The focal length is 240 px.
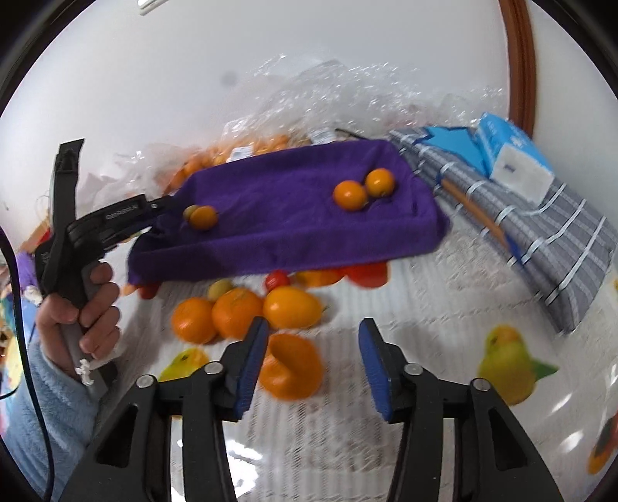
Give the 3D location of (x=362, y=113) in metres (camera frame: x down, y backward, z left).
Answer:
(-0.279, -0.375, -0.092)

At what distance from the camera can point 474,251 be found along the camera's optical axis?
18.8 cm

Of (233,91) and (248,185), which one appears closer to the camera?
(248,185)

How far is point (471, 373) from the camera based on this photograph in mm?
120

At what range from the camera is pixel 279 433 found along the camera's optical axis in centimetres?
11.9

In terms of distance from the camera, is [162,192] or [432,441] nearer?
[432,441]

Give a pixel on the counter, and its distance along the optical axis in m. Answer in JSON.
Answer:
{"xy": [425, 309], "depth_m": 0.163}

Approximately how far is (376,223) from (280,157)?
0.226 metres

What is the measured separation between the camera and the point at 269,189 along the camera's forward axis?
1.043ft

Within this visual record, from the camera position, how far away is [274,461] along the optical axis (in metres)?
0.106

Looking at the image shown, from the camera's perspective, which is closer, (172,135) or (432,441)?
(432,441)

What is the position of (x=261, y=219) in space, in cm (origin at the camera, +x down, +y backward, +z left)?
(-5.1, -27.0, 6.0)

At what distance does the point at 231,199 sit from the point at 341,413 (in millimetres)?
300

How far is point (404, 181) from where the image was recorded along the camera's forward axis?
0.777ft

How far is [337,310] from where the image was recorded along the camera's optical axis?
0.179 m

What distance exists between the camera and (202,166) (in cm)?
44.1

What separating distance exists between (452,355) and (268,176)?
0.331 m
